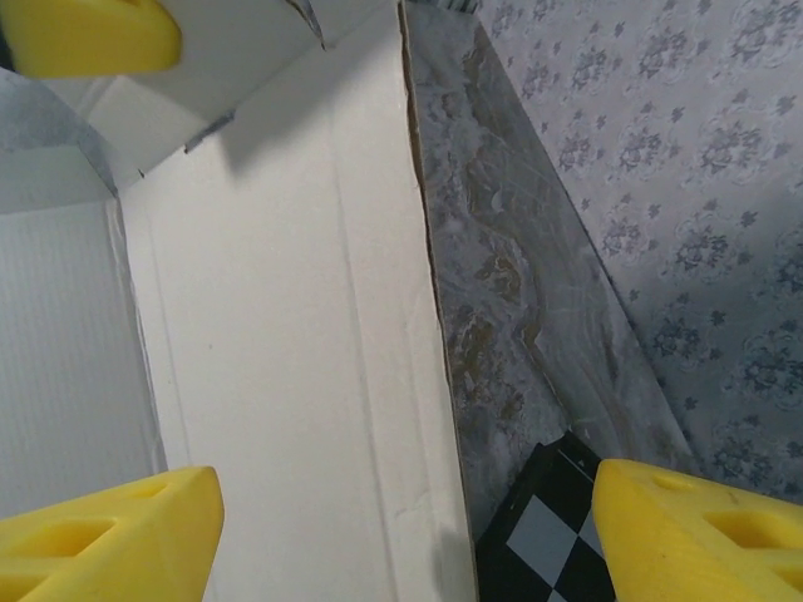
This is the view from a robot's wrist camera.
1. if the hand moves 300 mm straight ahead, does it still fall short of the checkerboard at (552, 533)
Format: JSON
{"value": false}
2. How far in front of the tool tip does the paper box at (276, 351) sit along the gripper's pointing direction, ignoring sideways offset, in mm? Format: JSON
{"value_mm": 56}
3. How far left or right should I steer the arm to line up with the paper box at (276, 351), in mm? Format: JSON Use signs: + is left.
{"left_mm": 38}
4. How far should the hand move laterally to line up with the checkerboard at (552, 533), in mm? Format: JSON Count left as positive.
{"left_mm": -98}
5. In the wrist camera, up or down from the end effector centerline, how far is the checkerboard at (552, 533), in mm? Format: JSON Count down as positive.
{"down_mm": 204}
